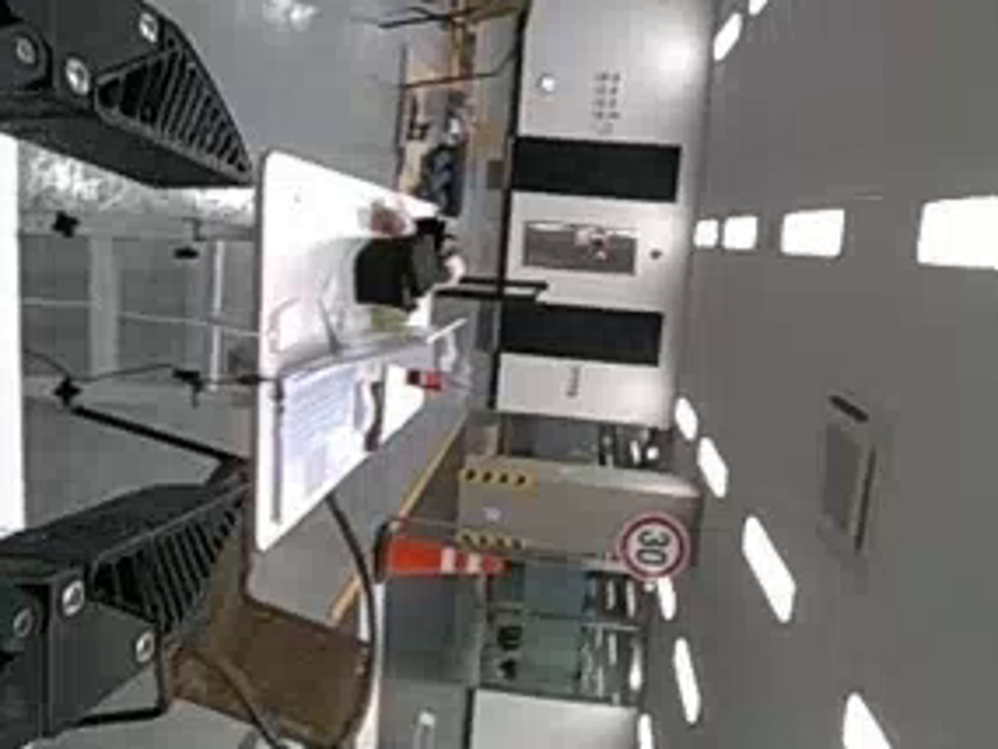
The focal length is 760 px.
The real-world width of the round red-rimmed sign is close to 47cm.
